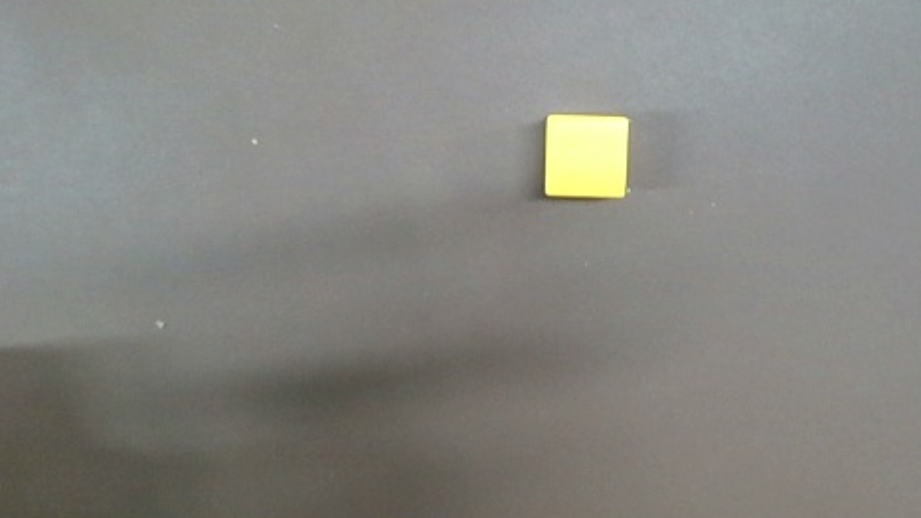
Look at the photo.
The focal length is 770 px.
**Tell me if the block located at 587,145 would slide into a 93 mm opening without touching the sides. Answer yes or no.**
yes

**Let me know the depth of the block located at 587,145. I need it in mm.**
473 mm

